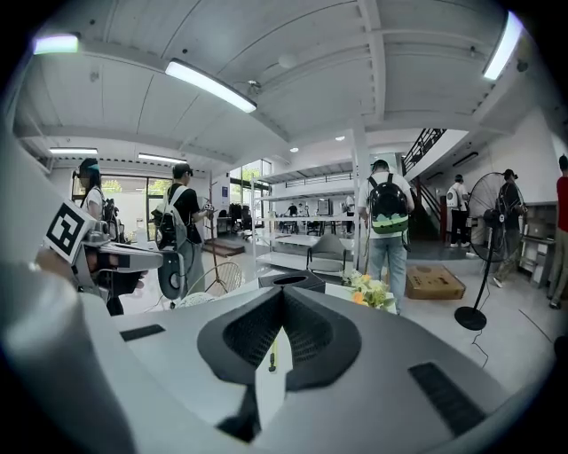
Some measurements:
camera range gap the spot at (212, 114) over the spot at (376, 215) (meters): 0.8
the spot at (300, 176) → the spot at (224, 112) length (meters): 1.8
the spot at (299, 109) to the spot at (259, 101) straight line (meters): 0.7
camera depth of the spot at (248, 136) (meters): 2.7
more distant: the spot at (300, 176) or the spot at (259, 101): spot at (300, 176)
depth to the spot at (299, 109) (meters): 1.9
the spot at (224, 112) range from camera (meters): 1.8
